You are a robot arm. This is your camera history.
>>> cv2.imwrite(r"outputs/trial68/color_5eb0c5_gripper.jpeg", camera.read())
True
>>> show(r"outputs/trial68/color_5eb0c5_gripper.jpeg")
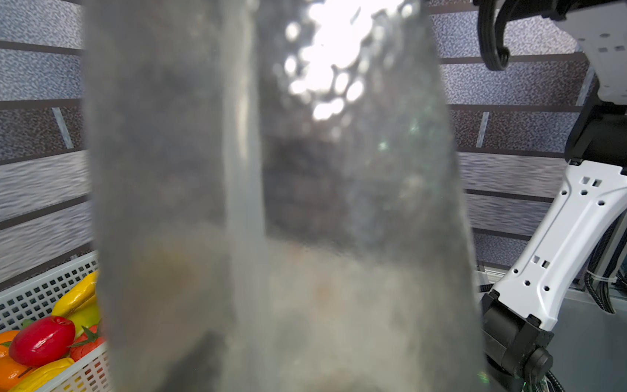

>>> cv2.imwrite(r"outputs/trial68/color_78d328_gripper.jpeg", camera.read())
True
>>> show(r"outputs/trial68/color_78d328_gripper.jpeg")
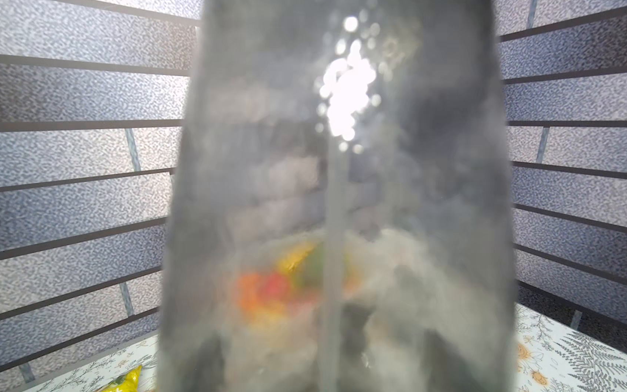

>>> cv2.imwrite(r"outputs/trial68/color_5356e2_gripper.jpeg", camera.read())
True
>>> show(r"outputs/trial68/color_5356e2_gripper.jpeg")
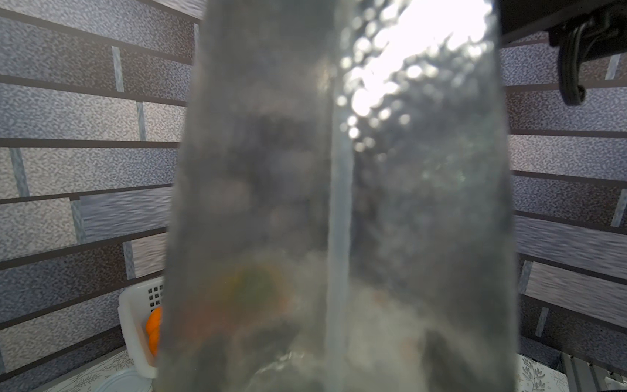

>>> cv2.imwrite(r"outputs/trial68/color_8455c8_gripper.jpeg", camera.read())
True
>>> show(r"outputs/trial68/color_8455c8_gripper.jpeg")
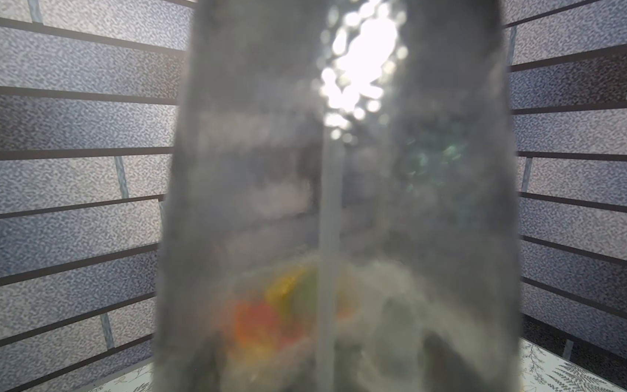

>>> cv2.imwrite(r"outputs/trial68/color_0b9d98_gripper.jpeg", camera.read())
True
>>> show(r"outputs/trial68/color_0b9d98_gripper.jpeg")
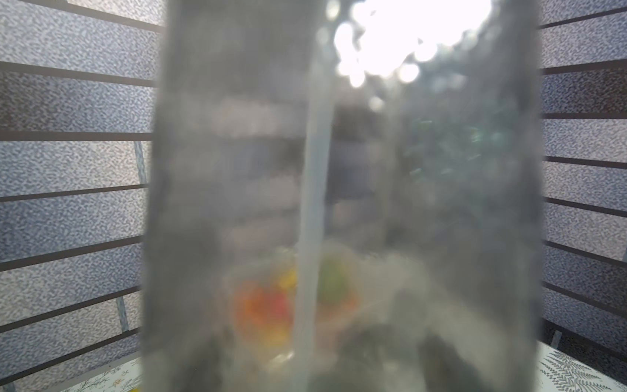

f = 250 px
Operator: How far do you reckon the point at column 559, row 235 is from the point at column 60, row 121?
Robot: I get 96.1 cm.
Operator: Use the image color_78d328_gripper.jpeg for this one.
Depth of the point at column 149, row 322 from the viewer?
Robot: The camera is 53.1 cm from the point at column 149, row 322.
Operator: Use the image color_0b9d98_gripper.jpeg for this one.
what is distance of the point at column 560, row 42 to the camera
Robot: Close to 50.2 cm.
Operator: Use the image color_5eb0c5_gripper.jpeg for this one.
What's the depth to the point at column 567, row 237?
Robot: I'd estimate 28.1 cm.
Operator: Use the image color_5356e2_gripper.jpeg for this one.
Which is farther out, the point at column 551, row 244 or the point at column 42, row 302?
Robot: I'd go with the point at column 551, row 244.
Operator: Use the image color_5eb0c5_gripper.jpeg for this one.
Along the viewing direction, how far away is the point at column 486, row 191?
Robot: About 56.6 cm from the camera.
